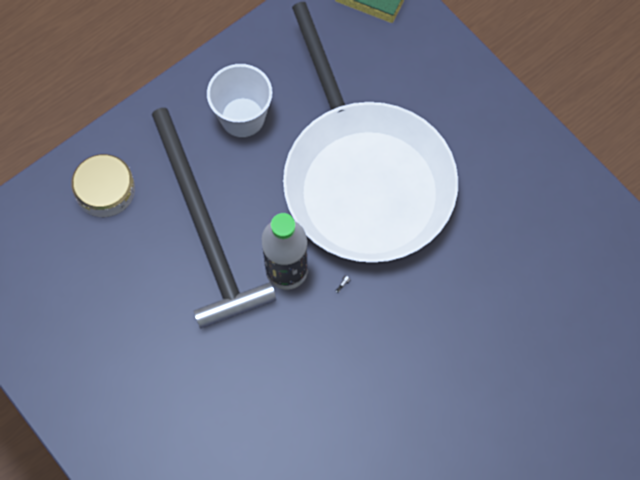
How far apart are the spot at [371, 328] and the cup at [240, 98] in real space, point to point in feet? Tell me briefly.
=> The distance is about 1.3 ft.
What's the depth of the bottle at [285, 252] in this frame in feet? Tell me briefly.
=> Around 5.3 ft.
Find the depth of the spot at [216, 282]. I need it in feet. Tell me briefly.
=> I'd estimate 5.7 ft.
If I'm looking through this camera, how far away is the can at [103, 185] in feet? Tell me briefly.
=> It's roughly 5.8 ft from the lens.
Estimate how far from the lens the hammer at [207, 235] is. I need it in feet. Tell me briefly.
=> Around 5.7 ft.
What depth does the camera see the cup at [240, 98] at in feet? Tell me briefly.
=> Roughly 6.1 ft.
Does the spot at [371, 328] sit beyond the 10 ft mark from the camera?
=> No.
